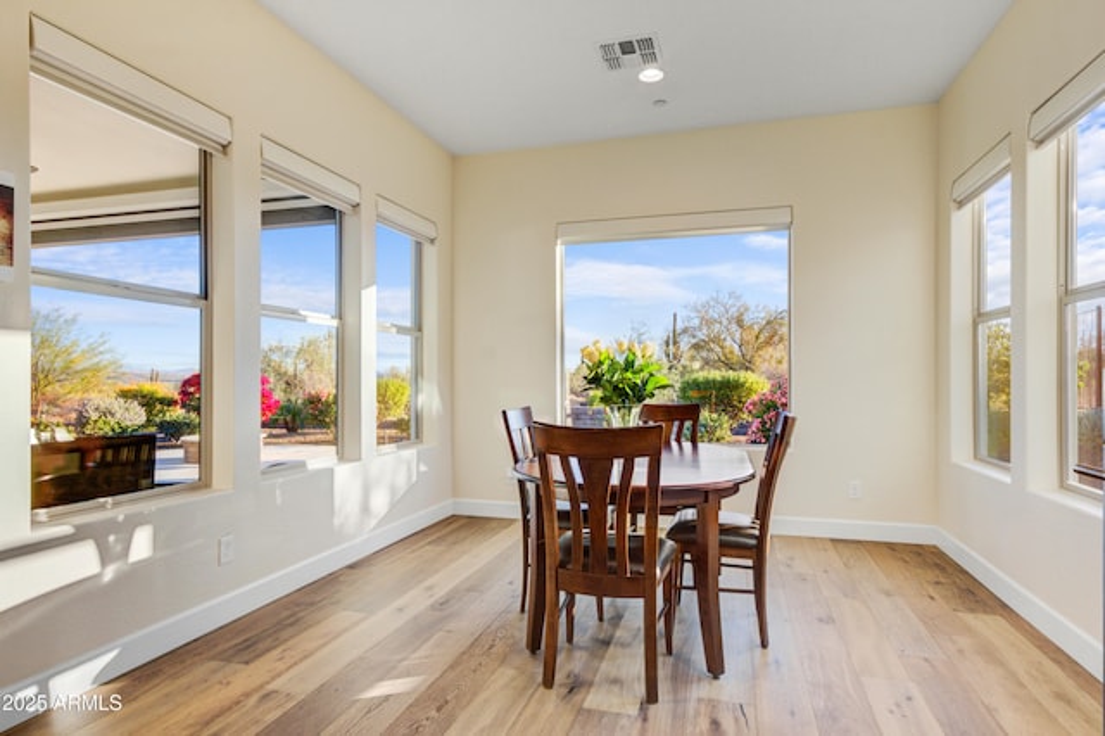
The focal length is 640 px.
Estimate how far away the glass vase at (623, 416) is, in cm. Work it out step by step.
Edge pixels: (605, 411), (640, 410)
Physical size ≈ 16.7 cm
Size in the image = √((640 − 605)² + (411 − 410)²) = 35 px
Depth = focal length × physical size / size in the image = 640 × 16.7 / 35 = 305.4 cm
